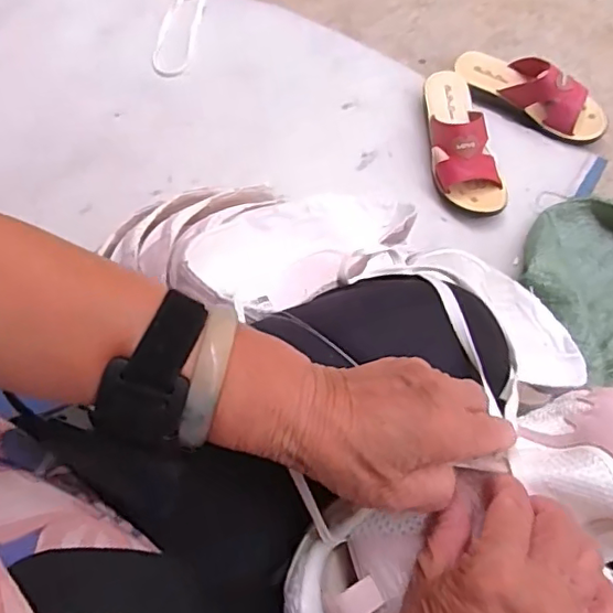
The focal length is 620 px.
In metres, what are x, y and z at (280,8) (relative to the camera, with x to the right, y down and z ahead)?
(-0.042, -0.486, 0.984)

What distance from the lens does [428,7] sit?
3.149ft

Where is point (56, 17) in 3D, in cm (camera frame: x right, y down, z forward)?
(-40.2, -46.7, 98.8)

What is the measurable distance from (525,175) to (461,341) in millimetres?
536

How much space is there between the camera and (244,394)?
0.280 metres

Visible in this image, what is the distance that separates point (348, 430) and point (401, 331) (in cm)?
12.5

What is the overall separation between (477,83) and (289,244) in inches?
19.38

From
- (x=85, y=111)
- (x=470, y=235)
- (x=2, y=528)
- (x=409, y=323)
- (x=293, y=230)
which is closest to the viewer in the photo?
(x=2, y=528)

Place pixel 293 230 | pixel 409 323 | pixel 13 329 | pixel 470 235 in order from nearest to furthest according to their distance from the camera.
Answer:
1. pixel 13 329
2. pixel 409 323
3. pixel 293 230
4. pixel 470 235

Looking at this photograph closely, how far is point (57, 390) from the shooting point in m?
0.275

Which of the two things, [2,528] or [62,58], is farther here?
[62,58]

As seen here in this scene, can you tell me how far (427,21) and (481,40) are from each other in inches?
3.57

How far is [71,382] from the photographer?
27.2cm

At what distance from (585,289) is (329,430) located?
620 mm

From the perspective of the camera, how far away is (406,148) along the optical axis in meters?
0.872

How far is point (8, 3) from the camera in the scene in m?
1.016

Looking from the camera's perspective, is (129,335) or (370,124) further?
(370,124)

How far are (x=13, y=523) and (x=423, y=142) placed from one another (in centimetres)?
72.4

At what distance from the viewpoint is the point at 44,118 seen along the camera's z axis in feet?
3.038

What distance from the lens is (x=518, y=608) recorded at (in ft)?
0.901

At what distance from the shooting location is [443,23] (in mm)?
951

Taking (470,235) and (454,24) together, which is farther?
(454,24)

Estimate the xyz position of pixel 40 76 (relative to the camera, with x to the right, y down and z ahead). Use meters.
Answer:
(-0.406, -0.352, 0.945)
